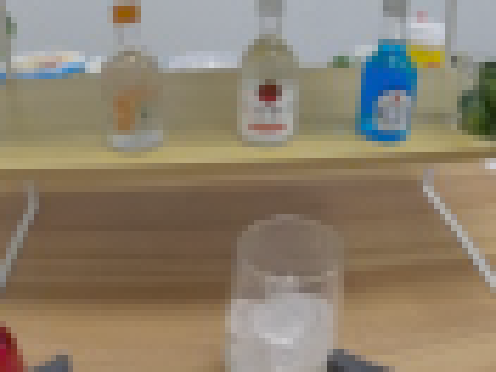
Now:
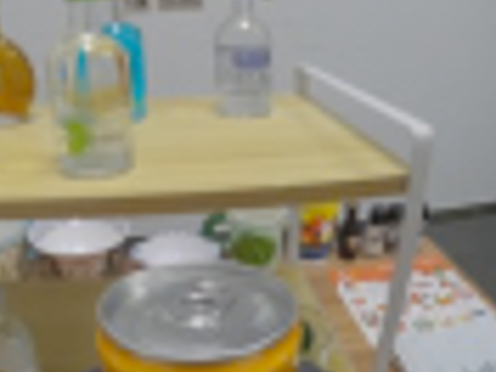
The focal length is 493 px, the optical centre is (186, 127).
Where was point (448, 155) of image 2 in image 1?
out of view
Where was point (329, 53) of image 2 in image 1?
out of view
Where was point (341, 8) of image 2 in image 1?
out of view
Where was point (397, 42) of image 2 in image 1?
out of view
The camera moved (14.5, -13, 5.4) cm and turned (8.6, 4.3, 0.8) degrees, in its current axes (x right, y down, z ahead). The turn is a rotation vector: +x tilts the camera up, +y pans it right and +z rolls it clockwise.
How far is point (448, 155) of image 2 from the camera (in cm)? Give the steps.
In image 1: out of view, so can't triangulate
Estimated depth ≈ 225.8 cm
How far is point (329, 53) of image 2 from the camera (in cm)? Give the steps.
In image 1: out of view, so can't triangulate
Estimated depth ≈ 207.4 cm
